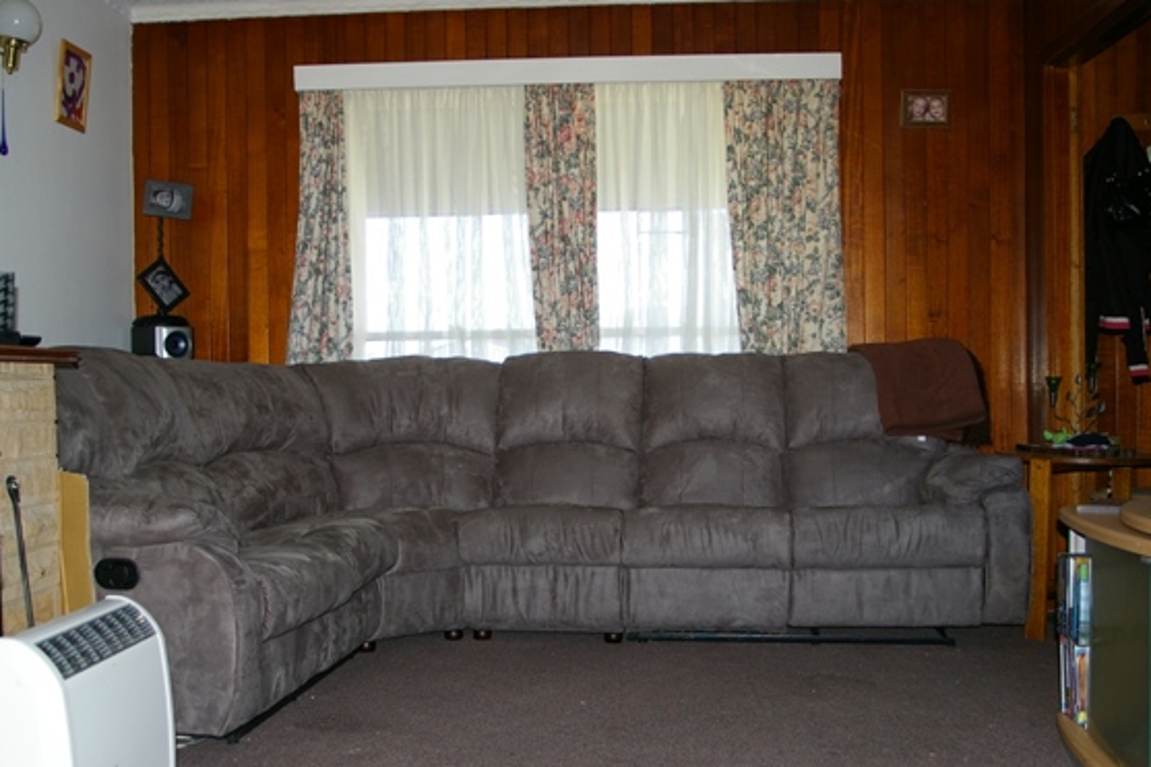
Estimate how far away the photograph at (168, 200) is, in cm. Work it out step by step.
Edges: (142, 200), (193, 200)
Physical size ≈ 21.0 cm
Size in pixels = 193 - 142 = 51 px
Focal length ≈ 1250 px
Depth = focal length * physical size / size in pixels = 1250 * 21.0 / 51 = 514.7 cm
